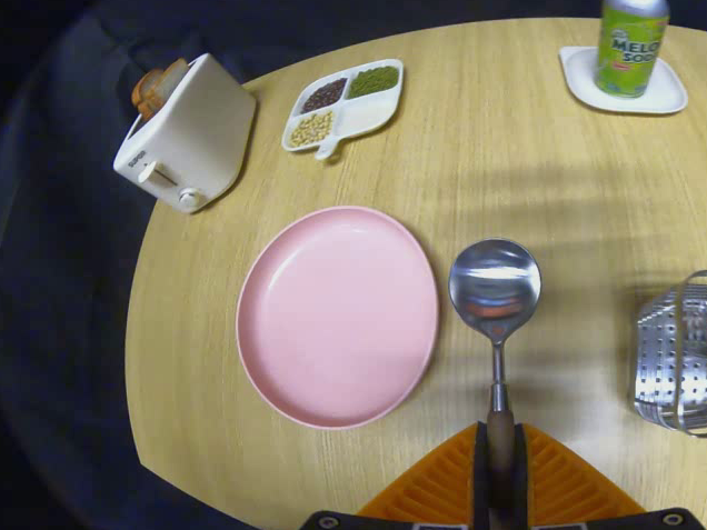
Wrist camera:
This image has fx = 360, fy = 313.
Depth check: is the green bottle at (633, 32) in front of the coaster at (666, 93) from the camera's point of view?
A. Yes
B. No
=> A
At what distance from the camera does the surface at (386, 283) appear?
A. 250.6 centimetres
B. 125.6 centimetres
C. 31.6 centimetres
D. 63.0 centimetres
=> C
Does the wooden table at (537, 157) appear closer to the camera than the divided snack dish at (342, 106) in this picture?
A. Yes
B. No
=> A
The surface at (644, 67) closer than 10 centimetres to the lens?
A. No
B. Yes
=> A
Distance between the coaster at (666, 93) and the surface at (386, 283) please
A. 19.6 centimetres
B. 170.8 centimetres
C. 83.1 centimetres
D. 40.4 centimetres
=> D
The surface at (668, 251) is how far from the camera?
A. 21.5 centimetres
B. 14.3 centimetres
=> A
